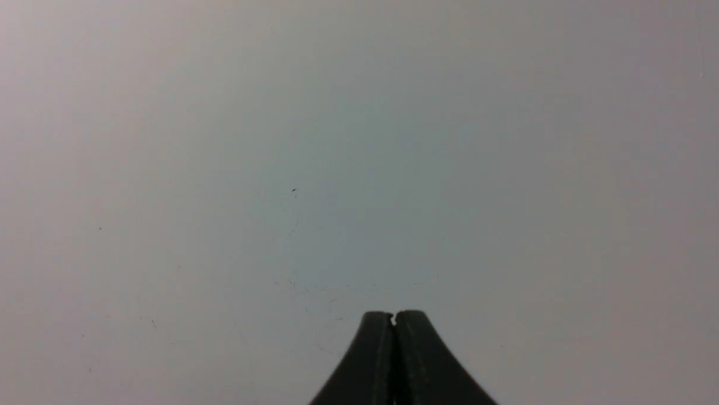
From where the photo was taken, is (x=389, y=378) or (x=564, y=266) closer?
(x=389, y=378)

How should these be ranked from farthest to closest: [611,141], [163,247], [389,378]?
[163,247] > [611,141] > [389,378]

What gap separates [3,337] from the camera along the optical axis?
0.727 meters

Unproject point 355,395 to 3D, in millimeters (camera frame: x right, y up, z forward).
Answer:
(-1, -29, 81)

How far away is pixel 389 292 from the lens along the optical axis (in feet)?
2.016

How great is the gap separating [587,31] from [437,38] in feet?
0.472

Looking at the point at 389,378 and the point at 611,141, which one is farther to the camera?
the point at 611,141

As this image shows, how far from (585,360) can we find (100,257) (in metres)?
0.588

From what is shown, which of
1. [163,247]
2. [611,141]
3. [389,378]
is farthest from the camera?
[163,247]

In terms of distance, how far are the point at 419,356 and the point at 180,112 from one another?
1.860ft

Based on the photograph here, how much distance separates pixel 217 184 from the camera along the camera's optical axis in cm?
61.7

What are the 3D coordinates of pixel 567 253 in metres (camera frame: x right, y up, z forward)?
(0.224, -0.056, 0.572)

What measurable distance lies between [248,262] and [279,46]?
249 mm

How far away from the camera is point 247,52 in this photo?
0.575m

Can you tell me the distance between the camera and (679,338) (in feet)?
1.880

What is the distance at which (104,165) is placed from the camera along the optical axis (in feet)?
2.089

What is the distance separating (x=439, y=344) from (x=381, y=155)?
488 mm

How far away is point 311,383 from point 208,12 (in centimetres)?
44.2

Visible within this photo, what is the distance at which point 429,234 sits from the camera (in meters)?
0.591

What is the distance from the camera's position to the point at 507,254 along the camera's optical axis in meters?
0.583

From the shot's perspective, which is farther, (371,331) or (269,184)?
(269,184)

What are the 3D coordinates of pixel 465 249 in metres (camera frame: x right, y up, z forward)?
(0.118, -0.052, 0.589)

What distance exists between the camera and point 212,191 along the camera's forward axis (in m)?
0.620
